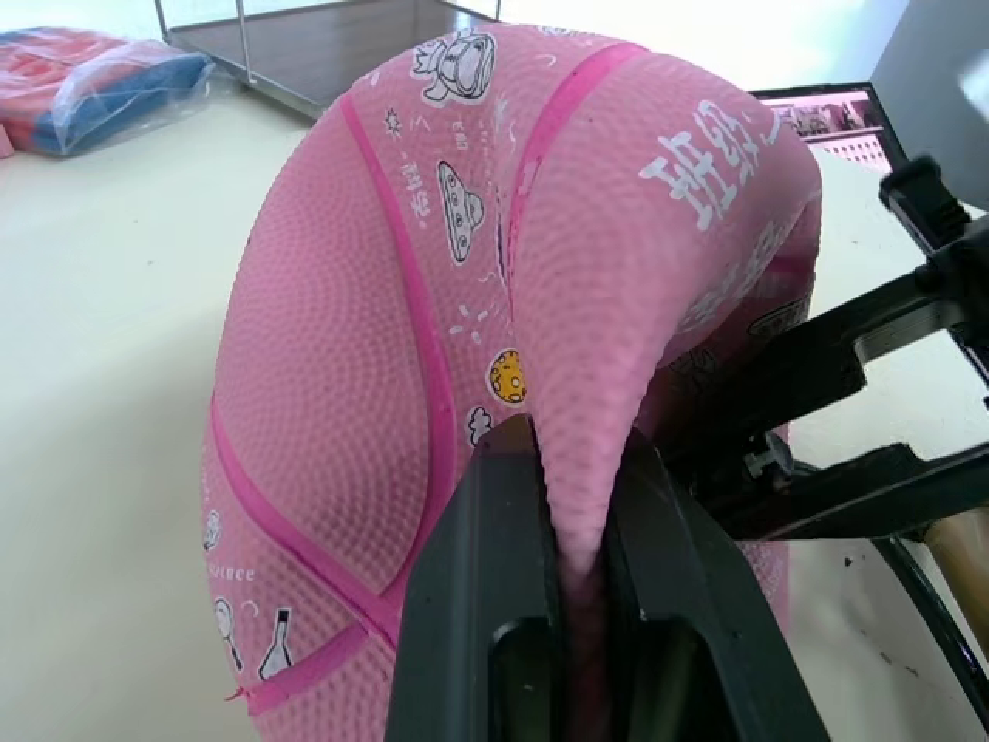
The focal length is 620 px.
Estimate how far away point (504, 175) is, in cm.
9.0
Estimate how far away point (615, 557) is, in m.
0.060
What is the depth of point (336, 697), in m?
0.098
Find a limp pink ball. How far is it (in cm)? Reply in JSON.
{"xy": [465, 279], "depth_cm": 11.1}
